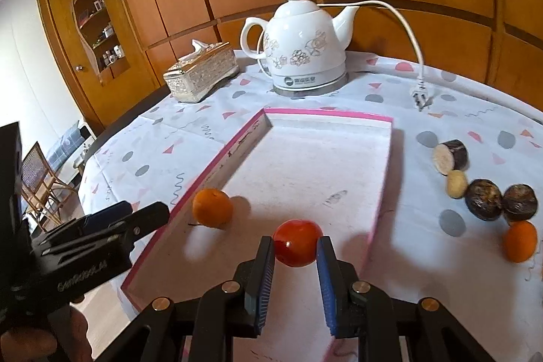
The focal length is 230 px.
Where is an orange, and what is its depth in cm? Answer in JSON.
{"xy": [212, 208], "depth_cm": 20.9}
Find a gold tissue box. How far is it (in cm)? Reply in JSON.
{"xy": [202, 71], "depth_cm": 47.7}
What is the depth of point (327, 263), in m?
0.096
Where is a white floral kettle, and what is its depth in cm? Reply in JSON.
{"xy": [304, 50], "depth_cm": 33.4}
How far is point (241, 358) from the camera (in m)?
0.134
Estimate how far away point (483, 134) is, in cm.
24.2
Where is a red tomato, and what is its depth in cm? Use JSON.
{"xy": [297, 248], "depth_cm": 12.6}
